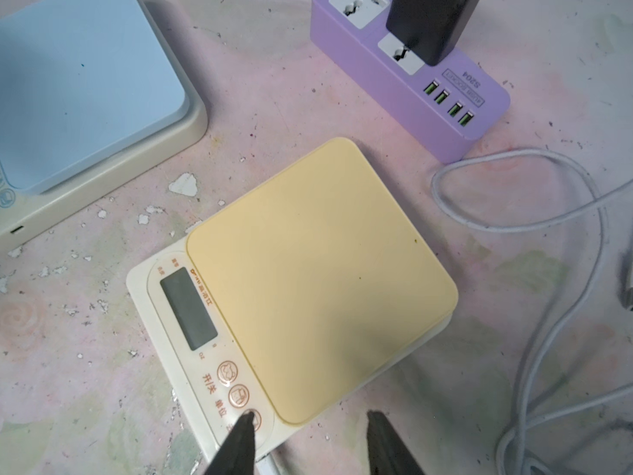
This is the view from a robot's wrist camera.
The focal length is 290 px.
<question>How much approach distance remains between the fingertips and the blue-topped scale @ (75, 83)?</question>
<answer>0.162 m</answer>
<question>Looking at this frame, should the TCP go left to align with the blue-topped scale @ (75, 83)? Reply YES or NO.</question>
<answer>YES</answer>
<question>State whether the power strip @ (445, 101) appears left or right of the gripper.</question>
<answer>Right</answer>
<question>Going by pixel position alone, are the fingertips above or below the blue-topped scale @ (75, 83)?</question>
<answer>Below</answer>
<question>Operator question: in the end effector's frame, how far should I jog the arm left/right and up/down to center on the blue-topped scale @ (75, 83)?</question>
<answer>0.158 m left, 0.100 m up</answer>
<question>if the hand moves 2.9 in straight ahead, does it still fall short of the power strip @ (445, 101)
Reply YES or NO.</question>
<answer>YES</answer>
